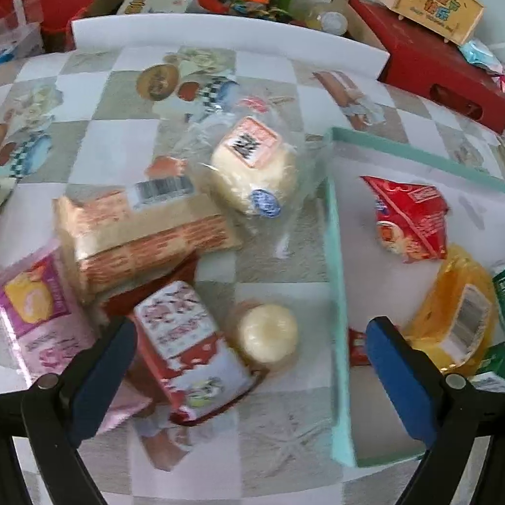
Input: Viewing this image upside down (turned, not mirrored), which side of the small sweet @ (268, 332) is the red packet @ (410, 211) on, right or left?
Output: left
Input: Which direction of camera yaw, left or right, would bring the pink snack bag @ (44, 320) closer to the middle of the image?
Output: left
Input: Suppose a gust pushed the small sweet @ (268, 332) leftward in the camera's view. Would that bring it nearer to the red packet @ (410, 211) side to side?
Output: no
